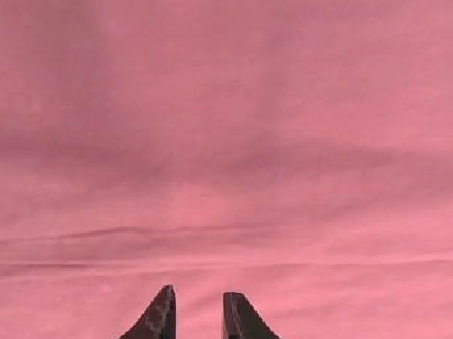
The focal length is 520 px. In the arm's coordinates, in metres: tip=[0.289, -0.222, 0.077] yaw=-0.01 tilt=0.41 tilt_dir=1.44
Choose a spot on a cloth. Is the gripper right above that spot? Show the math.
Cloth: pixel (360, 125)
Spot straight below the gripper: (194, 214)
Offset right in the image ≈ 0.061 m
Offset up in the image ≈ 0.036 m
Image right, in the arm's axes = (cos(yaw), sin(yaw)) = (cos(-0.01), sin(-0.01)) = (1.000, -0.010)
Image up, in the arm's axes = (-sin(yaw), cos(yaw)) = (0.010, 1.000)
Move = offset right * image right + offset up * image up = 0.061 * (1.000, -0.010) + 0.036 * (0.010, 1.000) = (0.061, 0.035) m
New position = tip + move = (0.289, -0.222) + (0.061, 0.035) = (0.350, -0.187) m
Distance to move = sqrt(0.061^2 + 0.035^2) = 0.070 m
Lined up (within 0.02 m)? 0.070 >= 0.02, so no
